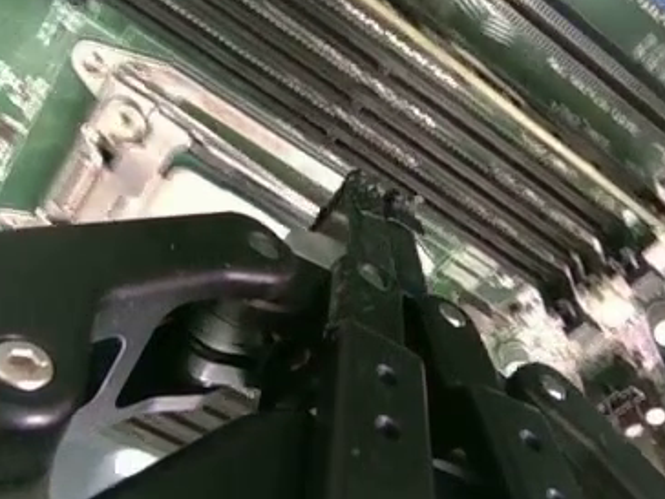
So which is further, pixel 158,403 or pixel 362,456? Pixel 158,403 lies farther out.
depth of pixel 21,481
Roughly is fine. Roughly 0.07m from the viewpoint.
quick check: pixel 437,359 or pixel 220,196 closer to cam? It's pixel 437,359.
how far away is pixel 254,276 from the camera in this shot
Roughly is fine. Approximately 0.10m.
How far from the camera would you say pixel 145,148 is? Roughly is fine. About 0.17m.
Now find how far pixel 158,403 is from pixel 21,481. Roughly is fine. About 0.04m apart.
